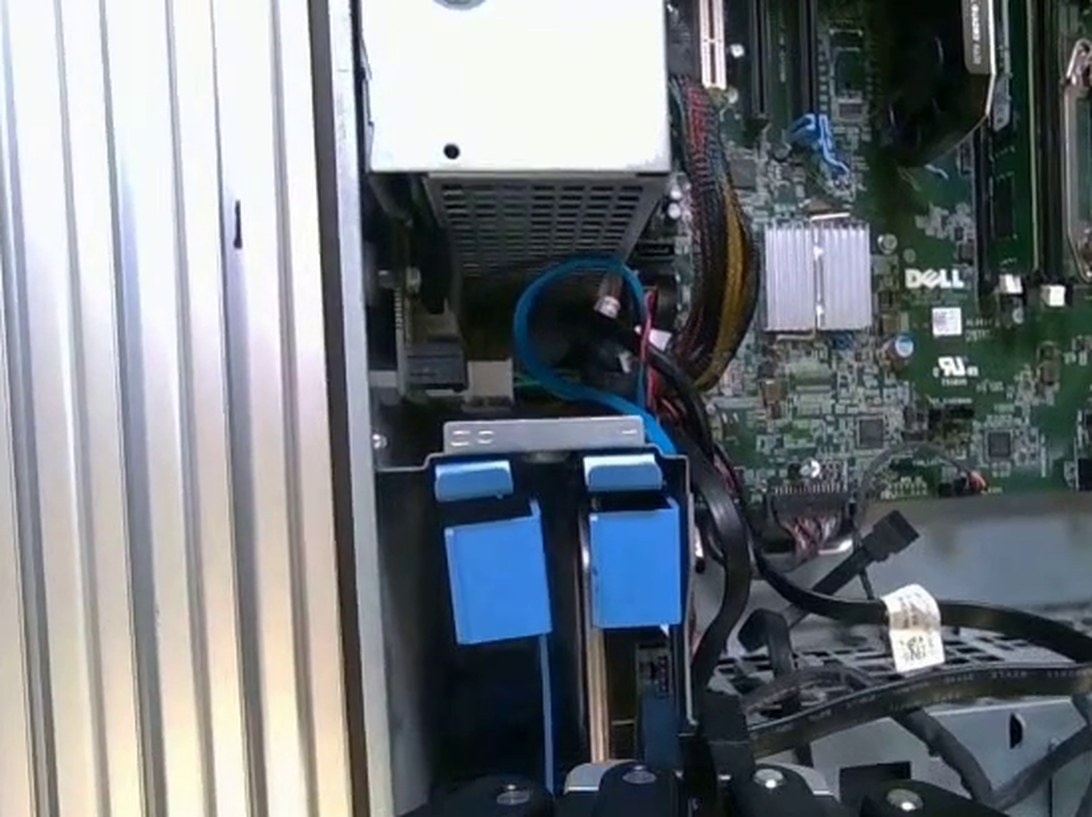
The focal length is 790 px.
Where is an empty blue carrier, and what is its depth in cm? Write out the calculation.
Location: (494, 573)
Edge pixels: (481, 459), (508, 638)
Size in pixels = √((508 - 481)² + (638 - 459)²) = 181 px
Actual size ≈ 4.0 cm
Depth = focal length × actual size / size in pixels = 790 × 4.0 / 181 = 17.5 cm
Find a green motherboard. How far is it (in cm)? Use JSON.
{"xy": [941, 301], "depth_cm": 32.7}
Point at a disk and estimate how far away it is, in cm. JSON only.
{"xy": [607, 686], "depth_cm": 18.2}
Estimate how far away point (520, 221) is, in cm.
19.0
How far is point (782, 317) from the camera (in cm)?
31.1
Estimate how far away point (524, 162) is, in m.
0.161
